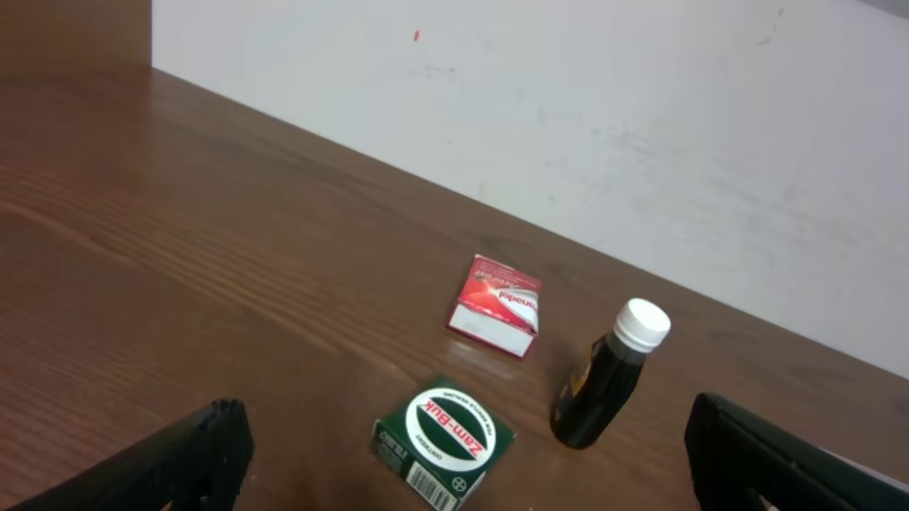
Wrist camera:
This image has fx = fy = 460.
[request] Which horizontal direction in the frame leads the white cap at column 642, row 320 to the green Zam-Buk box at column 441, row 440?
[reply] Left
[request] Is the green Zam-Buk box at column 441, row 440 found to the left or right of the dark bottle in this wrist-cam image?
[reply] Left
[request] Given the location of the dark bottle at column 598, row 389, what camera-frame translation (left/right, up/down, forward/back) would bring the red box at column 497, row 310 to it?
[reply] 5.9 centimetres right; 4.3 centimetres down; 7.2 centimetres back
[request] To reach the white cap at column 642, row 320 in this image, which way should the green Zam-Buk box at column 441, row 440 go vertically?
[reply] Up
[request] Given a 5 centimetres finger opening, is the white cap at column 642, row 320 narrow enough?
[reply] Yep
